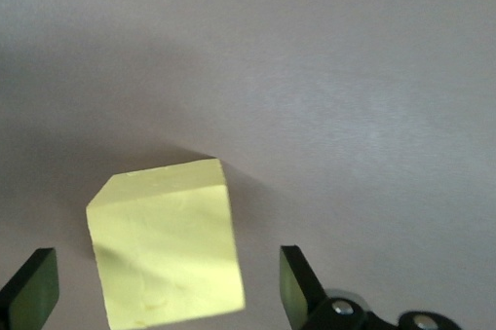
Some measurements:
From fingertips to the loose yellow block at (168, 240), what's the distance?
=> Estimated at 0.5 centimetres.
